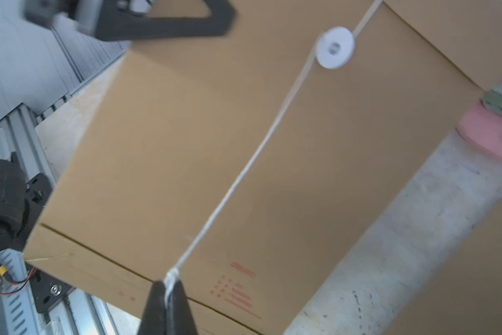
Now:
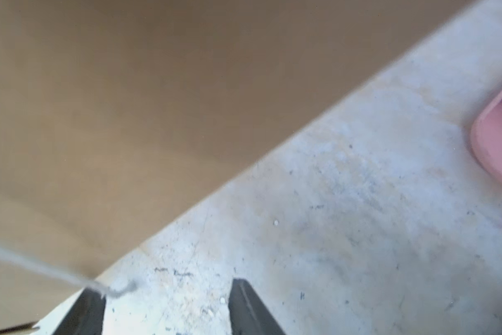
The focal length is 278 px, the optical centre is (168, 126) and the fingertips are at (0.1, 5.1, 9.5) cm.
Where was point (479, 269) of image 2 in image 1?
[458, 194]
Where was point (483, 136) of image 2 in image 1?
[464, 122]
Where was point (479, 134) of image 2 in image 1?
[462, 121]
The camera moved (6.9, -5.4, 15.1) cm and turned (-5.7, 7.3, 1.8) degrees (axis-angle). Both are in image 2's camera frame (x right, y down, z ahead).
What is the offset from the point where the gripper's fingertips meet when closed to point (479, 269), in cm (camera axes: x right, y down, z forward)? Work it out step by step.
Same point in image 1: (458, 194)
Lens distortion: small
With the camera's turn undone = (458, 194) rotated by (5.7, -7.3, -1.8) degrees = (390, 152)
Disparity in y = 152 - 269 = -117 px
Pixels from centre = 152 - 126 = 26 px
Depth = (focal length * move down - pixels from centre * move ahead) / disparity = (278 * (-5.4) - 26 * 15.1) / (-117) = (-1501.2 - 392.6) / (-117) = -1893.8 / (-117) = 16.2 cm
Right of the camera ~ 18.2 cm
Down from the camera ~ 7.7 cm
Offset = (right, down, depth) - fingertips = (18.2, 7.7, 16.2) - (0.1, 5.1, 9.5) = (18.1, 2.6, 6.7) cm
Between the fingers? no
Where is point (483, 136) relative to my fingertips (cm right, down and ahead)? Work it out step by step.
Same point in image 1: (464, 122)
Lens distortion: small
With the camera's turn undone = (464, 122) rotated by (5.7, -7.3, -1.8) degrees = (398, 88)
Disparity in x = 398 - 483 = -85 px
Pixels from centre = 398 - 168 = 230 px
Depth = (focal length * move right - pixels from centre * move ahead) / disparity = (278 * 6.9 - 230 * 15.1) / (-85) = (1918.2 - 3473) / (-85) = -1554.8 / (-85) = 18.3 cm
Right of the camera = (x - centre x) * depth / focal length = (483 - 168) * 18.3 / 278 = 20.7 cm
Down from the camera = (y - centre y) * depth / focal length = (136 - 126) * 18.3 / 278 = 0.7 cm
Offset = (right, down, depth) - fingertips = (20.7, 0.7, 18.3) - (0.1, 5.1, 9.5) = (20.6, -4.4, 8.8) cm
Between the fingers? no
